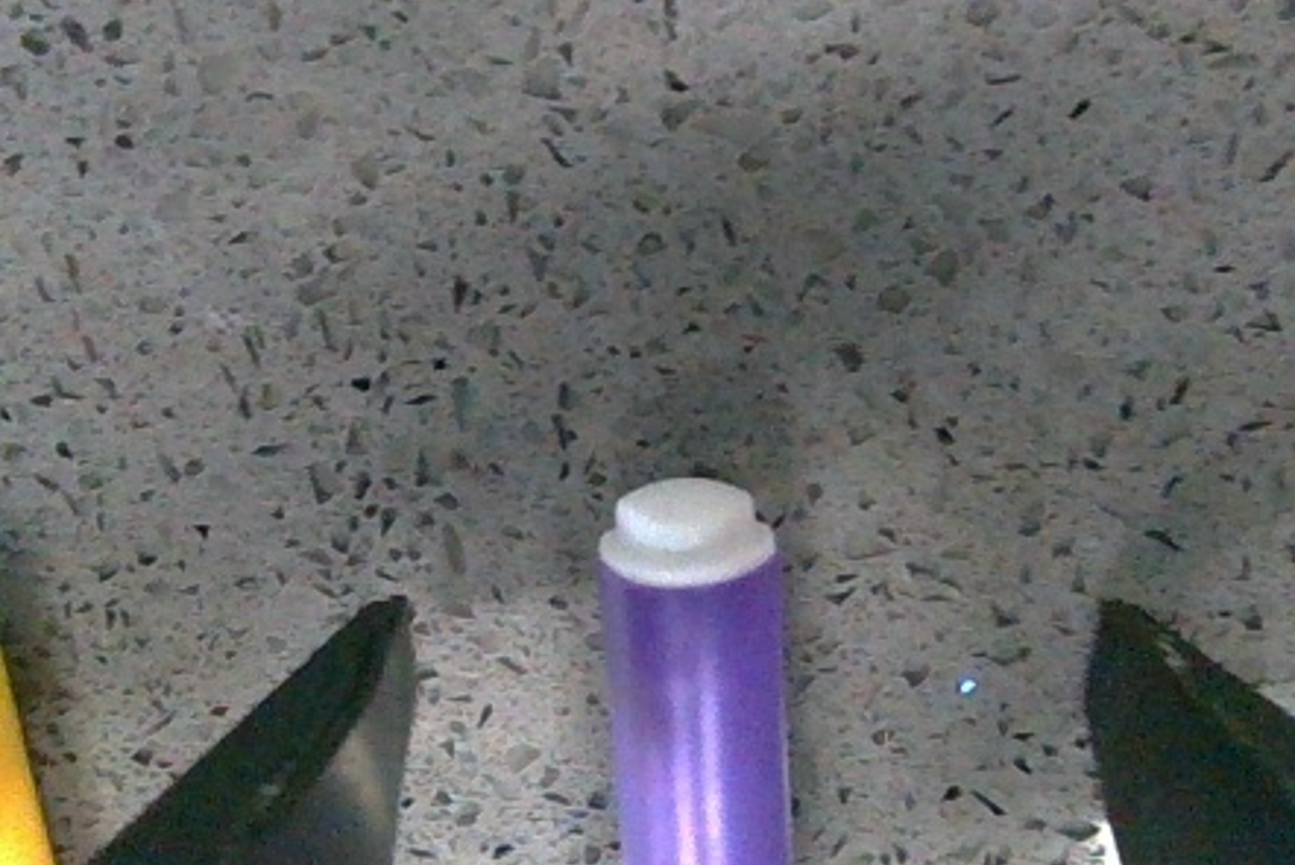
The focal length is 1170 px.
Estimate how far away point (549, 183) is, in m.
0.102
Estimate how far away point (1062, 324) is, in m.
0.098
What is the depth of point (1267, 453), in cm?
9.8
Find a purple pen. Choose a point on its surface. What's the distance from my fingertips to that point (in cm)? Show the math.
Where the fingertips would meet: pixel (731, 647), depth ≈ 10.2 cm
Purple pen: pixel (695, 807), depth ≈ 9.7 cm
Forward = object depth - fingertip depth = 9.7 - 10.2 = -0.5 cm
Right of the fingertips ≈ -0.3 cm
Down from the fingertips ≈ 1.3 cm
Total distance = sqrt(forward^2 + right^2 + down^2) = sqrt((-0.5)^2 + (-0.3)^2 + 1.3^2) = 1.4 cm
